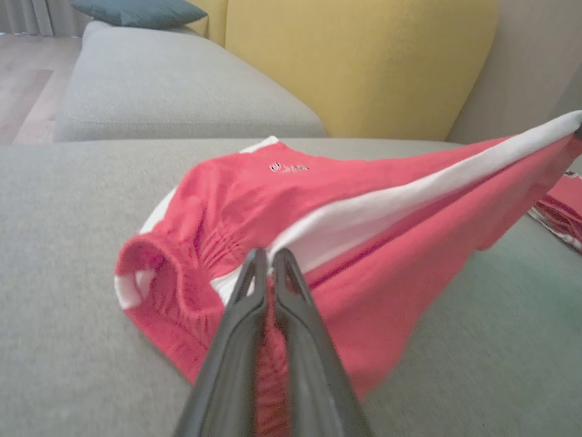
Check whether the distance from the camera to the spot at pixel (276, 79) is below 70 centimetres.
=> No.
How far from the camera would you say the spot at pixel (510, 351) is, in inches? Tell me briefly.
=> The z-distance from the camera to the spot at pixel (510, 351) is 8.4 inches.
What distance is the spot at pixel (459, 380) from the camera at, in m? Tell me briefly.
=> The spot at pixel (459, 380) appears at a camera distance of 0.187 metres.
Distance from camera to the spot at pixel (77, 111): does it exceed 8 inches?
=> Yes.
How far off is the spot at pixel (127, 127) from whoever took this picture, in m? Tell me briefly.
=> The spot at pixel (127, 127) is at a depth of 0.501 metres.
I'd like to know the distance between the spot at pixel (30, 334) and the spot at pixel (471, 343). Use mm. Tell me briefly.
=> From the spot at pixel (30, 334) to the spot at pixel (471, 343) it is 277 millimetres.
